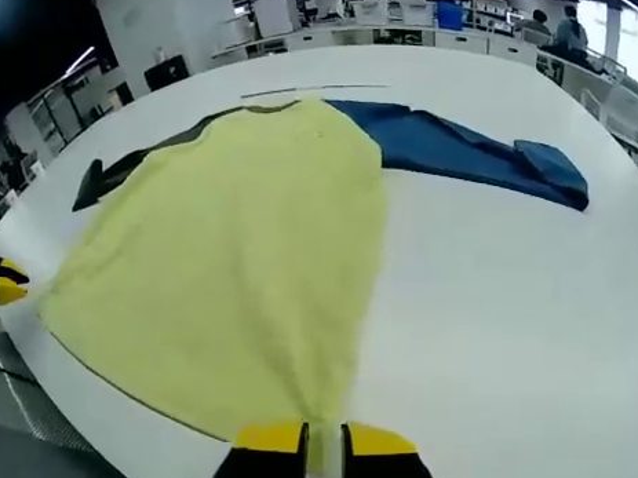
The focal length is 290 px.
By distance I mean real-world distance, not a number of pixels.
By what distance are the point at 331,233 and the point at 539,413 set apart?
0.171 meters

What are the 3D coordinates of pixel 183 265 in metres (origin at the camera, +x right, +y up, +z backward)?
(-0.104, -0.017, -0.207)

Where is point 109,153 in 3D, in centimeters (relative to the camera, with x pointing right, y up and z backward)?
(-49.9, 23.2, -55.1)

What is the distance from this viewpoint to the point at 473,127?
0.987 feet

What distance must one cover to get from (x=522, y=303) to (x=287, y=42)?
2.503m

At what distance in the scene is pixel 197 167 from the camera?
1.045 ft

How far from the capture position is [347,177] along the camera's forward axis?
0.244 meters

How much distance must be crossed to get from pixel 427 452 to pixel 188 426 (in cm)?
12.4

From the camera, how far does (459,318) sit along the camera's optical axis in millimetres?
141

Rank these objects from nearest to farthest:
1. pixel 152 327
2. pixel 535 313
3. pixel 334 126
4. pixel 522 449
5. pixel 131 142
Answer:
pixel 522 449
pixel 535 313
pixel 152 327
pixel 334 126
pixel 131 142

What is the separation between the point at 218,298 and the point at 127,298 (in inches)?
3.61

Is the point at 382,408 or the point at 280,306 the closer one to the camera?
the point at 382,408

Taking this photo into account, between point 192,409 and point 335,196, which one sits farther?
point 335,196

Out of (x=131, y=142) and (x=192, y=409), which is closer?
(x=192, y=409)

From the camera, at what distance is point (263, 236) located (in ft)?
0.692

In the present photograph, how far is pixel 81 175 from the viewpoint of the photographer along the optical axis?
52.0 cm

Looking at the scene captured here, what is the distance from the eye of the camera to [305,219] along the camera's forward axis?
21.5 cm

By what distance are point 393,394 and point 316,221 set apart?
0.131m

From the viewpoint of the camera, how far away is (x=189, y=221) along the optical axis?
0.807 ft

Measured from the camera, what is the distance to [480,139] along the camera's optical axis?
26.8cm

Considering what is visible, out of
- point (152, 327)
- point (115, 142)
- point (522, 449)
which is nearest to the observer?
point (522, 449)

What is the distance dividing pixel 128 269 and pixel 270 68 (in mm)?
741

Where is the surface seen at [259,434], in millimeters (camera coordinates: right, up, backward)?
(-21, -66, -81)
